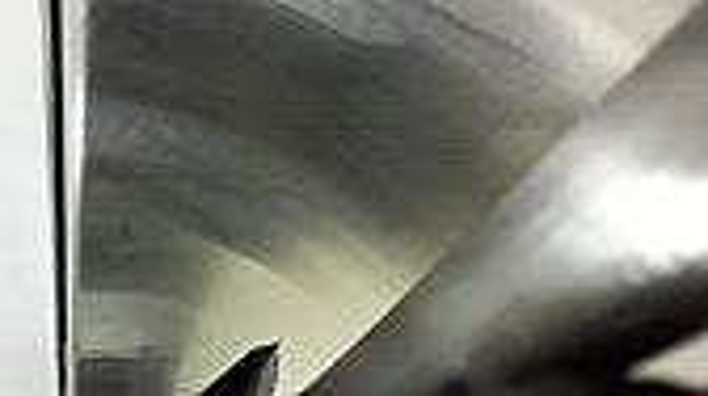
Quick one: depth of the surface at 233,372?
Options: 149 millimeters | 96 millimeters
96 millimeters
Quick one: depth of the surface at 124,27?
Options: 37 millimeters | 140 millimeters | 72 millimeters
140 millimeters
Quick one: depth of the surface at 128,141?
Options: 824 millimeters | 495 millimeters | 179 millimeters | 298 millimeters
179 millimeters
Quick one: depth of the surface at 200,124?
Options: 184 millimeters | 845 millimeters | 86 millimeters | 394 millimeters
184 millimeters
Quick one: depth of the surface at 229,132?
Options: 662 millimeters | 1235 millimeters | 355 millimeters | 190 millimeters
190 millimeters
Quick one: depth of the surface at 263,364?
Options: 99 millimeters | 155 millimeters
99 millimeters
